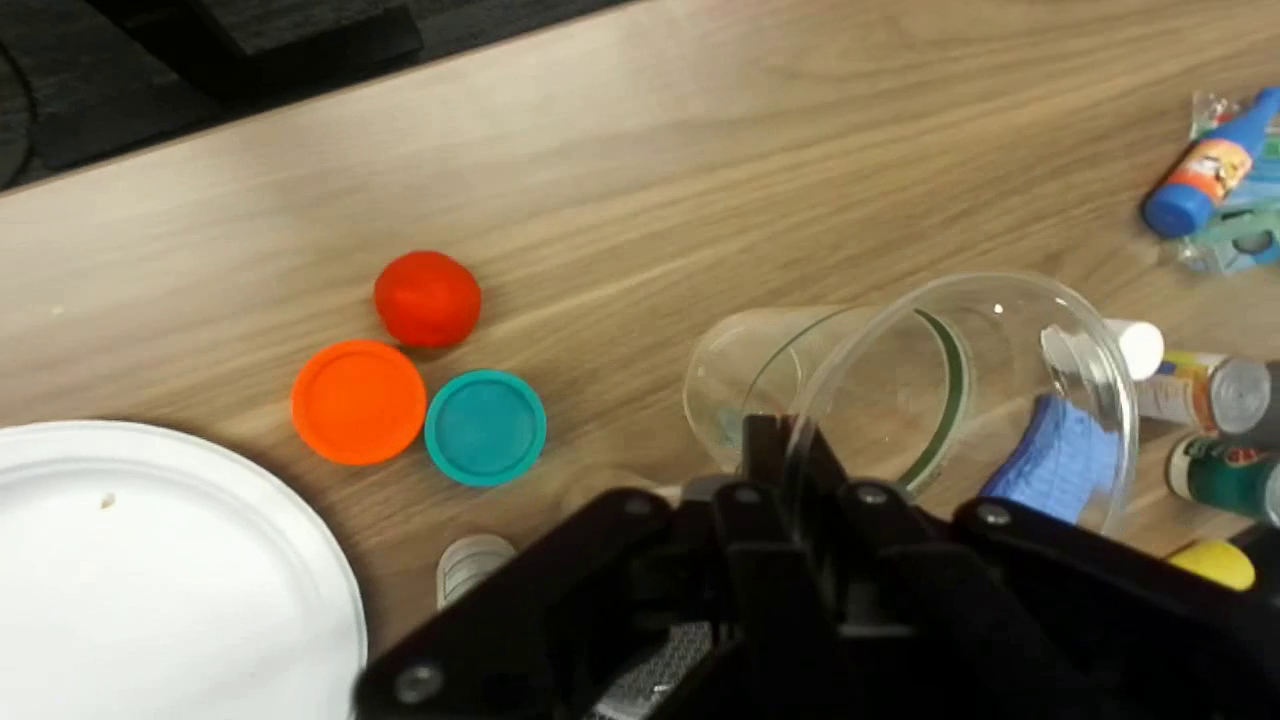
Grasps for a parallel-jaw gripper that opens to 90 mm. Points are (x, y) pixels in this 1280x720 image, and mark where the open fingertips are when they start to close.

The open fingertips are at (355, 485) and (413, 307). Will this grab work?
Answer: Yes

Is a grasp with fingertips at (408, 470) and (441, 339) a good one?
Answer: Yes

